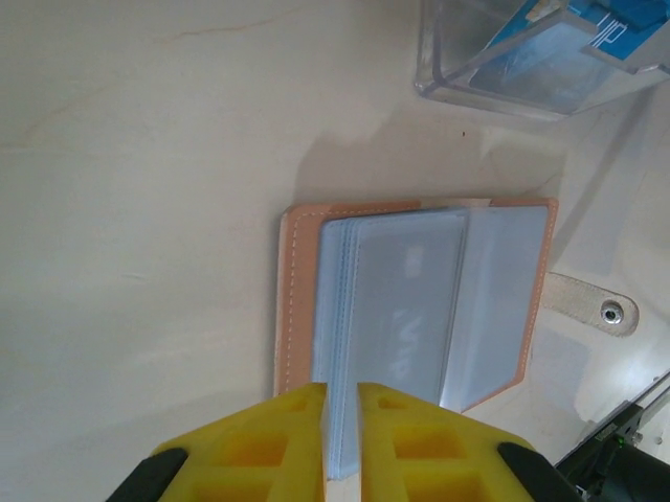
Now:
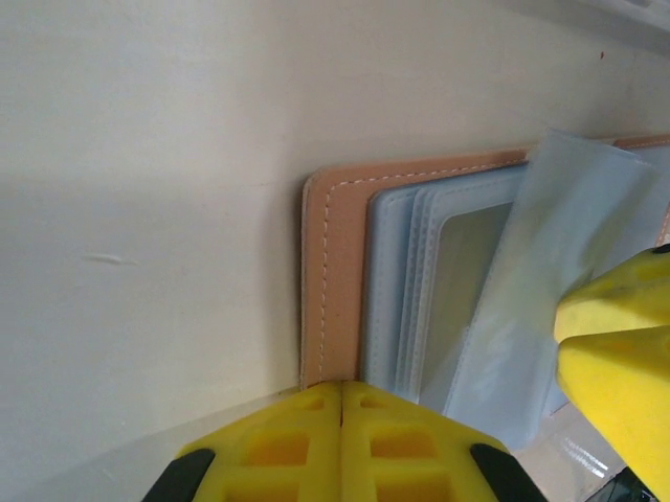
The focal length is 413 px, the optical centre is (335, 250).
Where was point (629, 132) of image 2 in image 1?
[498, 182]
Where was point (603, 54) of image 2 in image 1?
[464, 133]
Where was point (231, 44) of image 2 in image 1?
[215, 148]
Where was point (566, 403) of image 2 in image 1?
[486, 395]
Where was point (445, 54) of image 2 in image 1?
[348, 143]
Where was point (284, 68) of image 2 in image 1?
[245, 159]
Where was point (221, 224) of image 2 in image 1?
[209, 252]
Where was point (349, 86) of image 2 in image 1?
[286, 166]
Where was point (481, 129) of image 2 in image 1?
[379, 186]
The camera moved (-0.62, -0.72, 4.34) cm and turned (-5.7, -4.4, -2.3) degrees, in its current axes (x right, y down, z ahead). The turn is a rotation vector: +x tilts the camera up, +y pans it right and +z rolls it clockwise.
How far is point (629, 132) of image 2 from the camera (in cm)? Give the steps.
Same point in image 1: (498, 182)
Lens distortion: small
Without the rotation = (498, 182) rotated by (5.7, 4.4, 2.3) degrees = (544, 143)
Disparity in x = 544 − 629 = -85 px
Pixels from centre = 544 − 335 = 209 px
Depth = (focal length × move right − pixels from centre × move ahead) / disparity = (413 × (-0.62) − 209 × 4.34) / (-85) = (-256.06 − 907.06) / (-85) = -1163.12 / (-85) = 13.7 cm
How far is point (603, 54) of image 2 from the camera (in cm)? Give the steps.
Same point in image 1: (464, 133)
Lens distortion: small
Without the rotation = (464, 133) rotated by (5.7, 4.4, 2.3) degrees = (511, 89)
Disparity in x = 511 − 603 = -92 px
Pixels from centre = 511 − 335 = 176 px
Depth = (focal length × move right − pixels from centre × move ahead) / disparity = (413 × (-0.62) − 176 × 4.34) / (-92) = (-256.06 − 763.84) / (-92) = -1019.9 / (-92) = 11.1 cm
